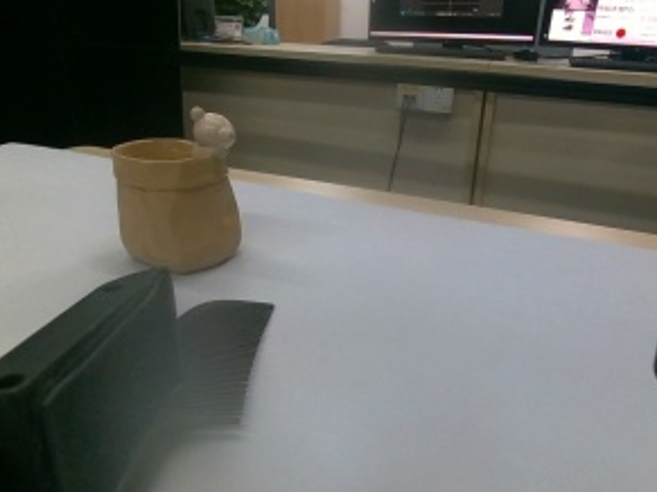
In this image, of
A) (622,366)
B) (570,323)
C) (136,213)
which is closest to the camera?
(622,366)

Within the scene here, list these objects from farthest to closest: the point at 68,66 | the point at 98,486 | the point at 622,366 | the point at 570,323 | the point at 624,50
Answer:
1. the point at 624,50
2. the point at 68,66
3. the point at 570,323
4. the point at 622,366
5. the point at 98,486

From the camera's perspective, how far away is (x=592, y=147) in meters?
1.342

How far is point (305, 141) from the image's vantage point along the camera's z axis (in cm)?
170.0

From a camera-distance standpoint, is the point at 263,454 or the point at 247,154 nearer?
the point at 263,454

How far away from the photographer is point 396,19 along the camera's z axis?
1797 millimetres

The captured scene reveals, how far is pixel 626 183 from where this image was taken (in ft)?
4.388

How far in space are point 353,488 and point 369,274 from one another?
173 mm

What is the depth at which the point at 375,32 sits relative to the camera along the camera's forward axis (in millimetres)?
1854

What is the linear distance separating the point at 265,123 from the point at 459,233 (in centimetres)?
142.8

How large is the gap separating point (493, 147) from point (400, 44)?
24.81 inches

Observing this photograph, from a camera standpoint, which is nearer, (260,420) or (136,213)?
(260,420)

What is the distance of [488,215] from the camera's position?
0.518 meters

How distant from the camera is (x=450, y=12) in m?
1.698

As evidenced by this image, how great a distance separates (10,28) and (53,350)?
1281 millimetres

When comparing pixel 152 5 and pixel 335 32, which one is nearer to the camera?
pixel 152 5

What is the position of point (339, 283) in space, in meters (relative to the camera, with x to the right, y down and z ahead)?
(0.008, 0.025, 0.330)

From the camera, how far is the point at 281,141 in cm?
173.6

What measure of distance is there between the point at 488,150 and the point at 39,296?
1370 mm

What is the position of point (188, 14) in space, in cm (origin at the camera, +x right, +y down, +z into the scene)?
(-45.7, -76.4, 166.3)

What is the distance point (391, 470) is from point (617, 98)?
1.179 m

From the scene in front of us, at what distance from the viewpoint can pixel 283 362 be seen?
25.5cm

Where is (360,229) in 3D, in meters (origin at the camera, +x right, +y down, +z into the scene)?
(0.027, -0.014, 0.413)
